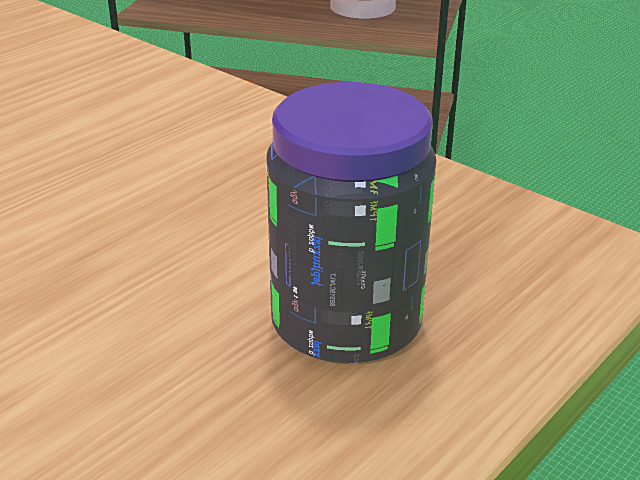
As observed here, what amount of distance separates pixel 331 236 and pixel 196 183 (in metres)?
0.199

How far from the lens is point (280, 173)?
0.371 meters

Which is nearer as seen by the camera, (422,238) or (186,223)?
(422,238)

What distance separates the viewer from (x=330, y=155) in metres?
0.351

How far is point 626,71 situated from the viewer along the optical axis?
2.291 meters

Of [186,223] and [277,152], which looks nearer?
[277,152]

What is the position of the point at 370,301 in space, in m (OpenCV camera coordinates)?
(0.022, 0.026, 0.386)

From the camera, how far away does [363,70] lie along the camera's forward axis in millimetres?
2286

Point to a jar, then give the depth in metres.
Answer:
[349,219], 0.362 metres

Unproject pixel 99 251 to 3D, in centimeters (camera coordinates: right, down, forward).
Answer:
(-11.8, 0.6, 48.6)

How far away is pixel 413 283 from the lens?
15.60 inches

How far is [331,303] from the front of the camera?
0.387 m

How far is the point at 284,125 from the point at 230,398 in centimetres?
12.1

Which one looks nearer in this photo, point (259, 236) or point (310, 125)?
point (310, 125)

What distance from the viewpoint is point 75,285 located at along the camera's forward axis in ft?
1.512

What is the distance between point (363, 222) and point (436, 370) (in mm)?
88

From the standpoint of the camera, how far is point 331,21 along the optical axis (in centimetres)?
143.8

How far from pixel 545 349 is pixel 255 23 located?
1100 mm
